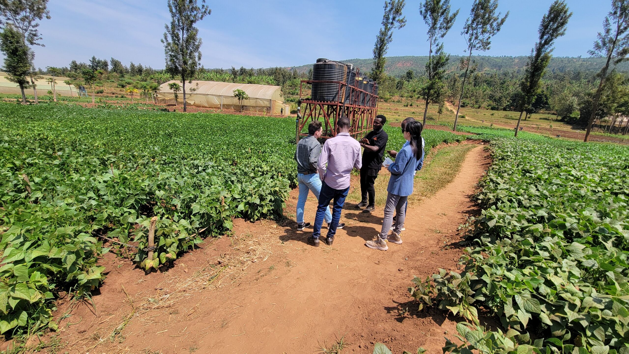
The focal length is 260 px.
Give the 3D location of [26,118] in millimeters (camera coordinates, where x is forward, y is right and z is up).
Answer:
(14172, -15841, 3214)

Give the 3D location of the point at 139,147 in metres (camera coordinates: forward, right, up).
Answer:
(8.37, -5.69, 0.97)

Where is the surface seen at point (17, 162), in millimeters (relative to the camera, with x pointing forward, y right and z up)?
(5379, -6203, 306)

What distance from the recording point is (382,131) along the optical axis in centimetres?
596

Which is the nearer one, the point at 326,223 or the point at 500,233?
the point at 500,233

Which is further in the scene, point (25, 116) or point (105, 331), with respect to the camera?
point (25, 116)

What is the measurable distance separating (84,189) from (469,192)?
9.46 meters

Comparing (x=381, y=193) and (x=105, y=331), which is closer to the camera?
(x=105, y=331)

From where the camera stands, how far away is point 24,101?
88.3ft

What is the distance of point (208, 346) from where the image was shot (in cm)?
256

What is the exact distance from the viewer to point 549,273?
2.37m

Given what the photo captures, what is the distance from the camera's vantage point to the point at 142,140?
967 centimetres

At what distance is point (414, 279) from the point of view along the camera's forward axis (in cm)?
274

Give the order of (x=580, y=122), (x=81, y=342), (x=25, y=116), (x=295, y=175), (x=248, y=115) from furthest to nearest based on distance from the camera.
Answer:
(x=580, y=122) > (x=248, y=115) > (x=25, y=116) > (x=295, y=175) > (x=81, y=342)

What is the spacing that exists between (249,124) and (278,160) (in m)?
13.9

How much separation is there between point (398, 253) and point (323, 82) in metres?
9.35

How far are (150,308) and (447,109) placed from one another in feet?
247

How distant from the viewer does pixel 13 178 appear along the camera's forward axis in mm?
4379

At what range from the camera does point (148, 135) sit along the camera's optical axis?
11.1 m

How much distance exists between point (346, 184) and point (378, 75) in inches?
1329

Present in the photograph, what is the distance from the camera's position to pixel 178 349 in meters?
2.51

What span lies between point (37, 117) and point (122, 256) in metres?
18.1

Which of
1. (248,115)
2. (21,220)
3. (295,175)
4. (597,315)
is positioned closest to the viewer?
(597,315)
